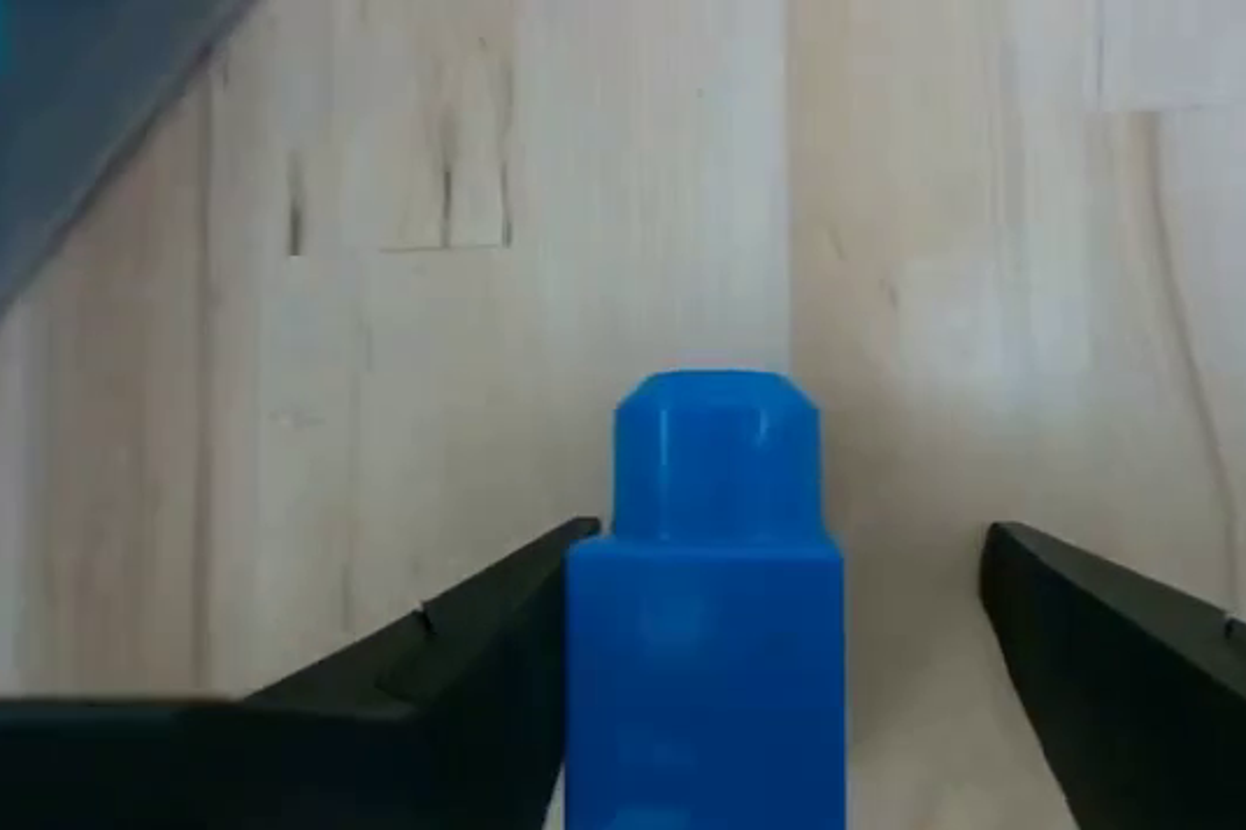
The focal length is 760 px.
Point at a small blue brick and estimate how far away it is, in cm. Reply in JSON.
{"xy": [705, 591], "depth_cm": 7.8}
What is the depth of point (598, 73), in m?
0.115
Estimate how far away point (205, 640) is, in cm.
12.0
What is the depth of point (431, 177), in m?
0.118
